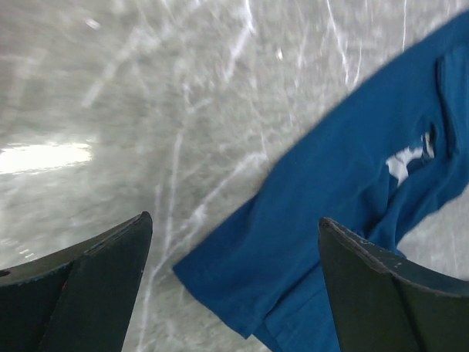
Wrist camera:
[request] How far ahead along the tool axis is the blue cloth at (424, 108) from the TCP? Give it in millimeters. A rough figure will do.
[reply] 268 mm
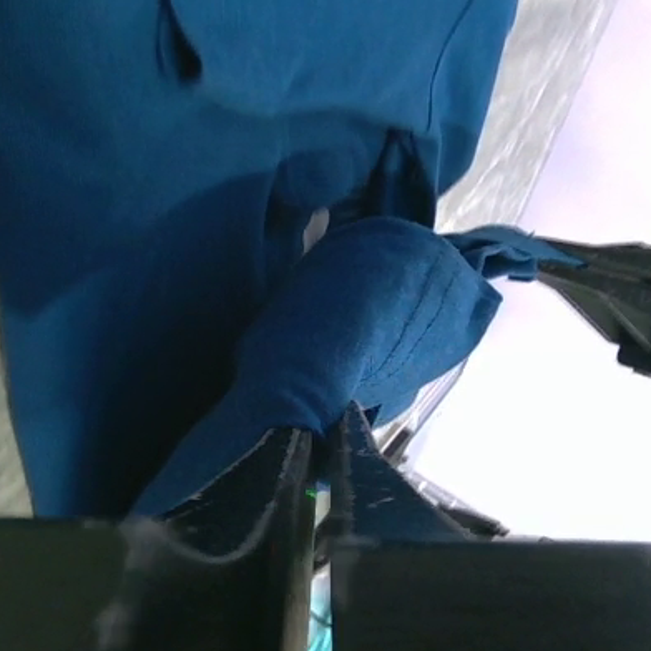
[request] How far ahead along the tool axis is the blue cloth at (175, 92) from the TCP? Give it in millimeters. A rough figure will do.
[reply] 47 mm
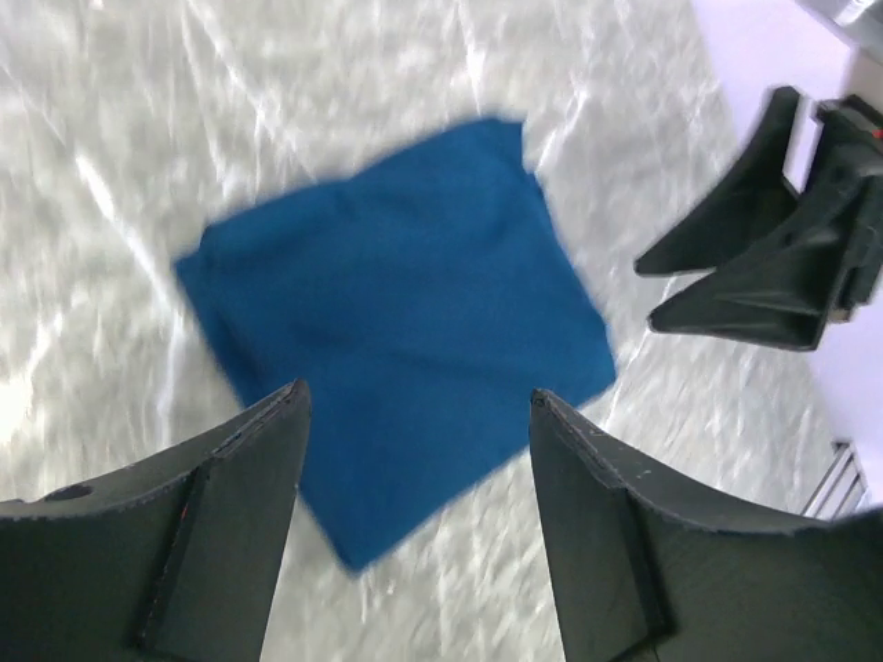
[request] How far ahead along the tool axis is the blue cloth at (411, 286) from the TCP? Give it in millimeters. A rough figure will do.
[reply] 154 mm
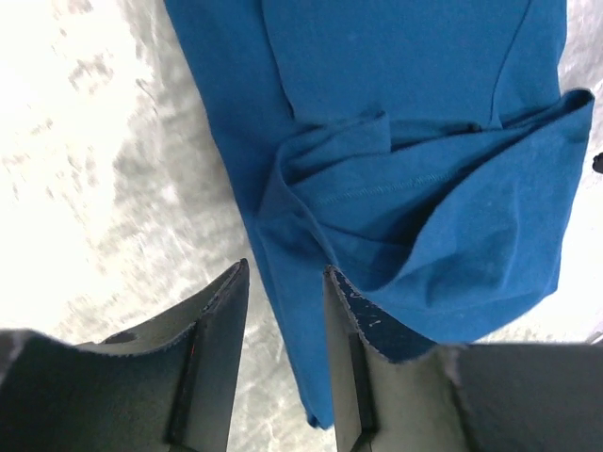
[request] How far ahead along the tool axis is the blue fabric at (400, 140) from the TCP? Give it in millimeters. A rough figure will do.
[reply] 87 mm
